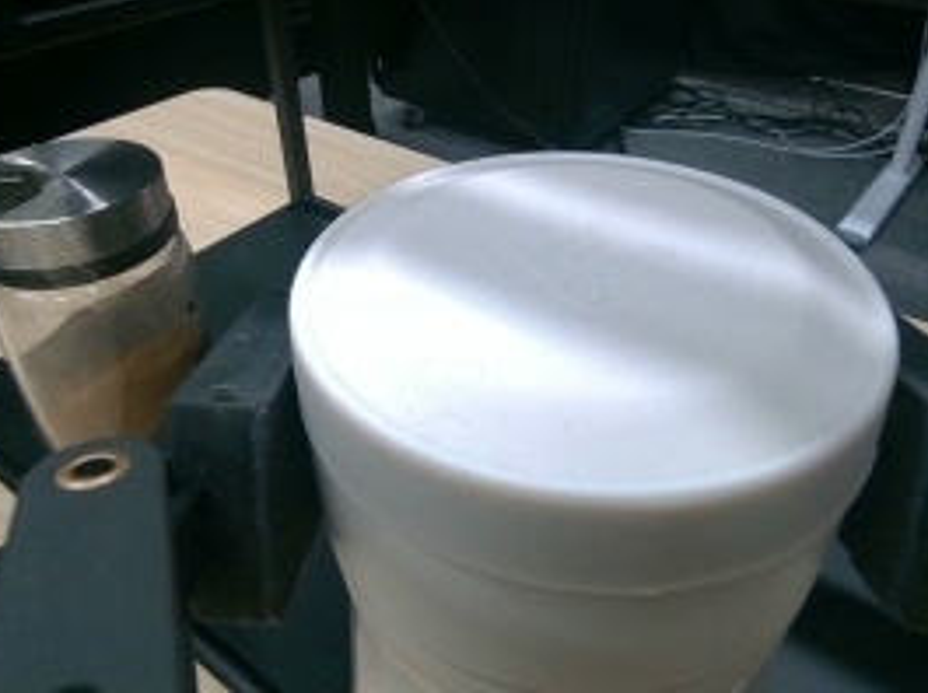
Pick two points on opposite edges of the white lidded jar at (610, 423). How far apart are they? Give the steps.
Physical size ≈ 5.1 cm
Edges: (306, 423), (884, 423)
Size in pixels = 884 - 306 = 578 px
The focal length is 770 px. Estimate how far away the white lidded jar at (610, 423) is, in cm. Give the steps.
Distance from the camera = focal length · physical size / size in pixels = 770 · 5.1 / 578 = 6.8 cm
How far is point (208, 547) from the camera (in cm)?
7.2
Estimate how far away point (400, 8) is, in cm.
147.4
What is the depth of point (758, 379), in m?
0.067
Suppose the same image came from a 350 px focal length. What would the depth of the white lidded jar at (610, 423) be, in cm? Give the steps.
Distance from the camera = focal length · physical size / size in pixels = 350 · 5.1 / 578 = 3.1 cm
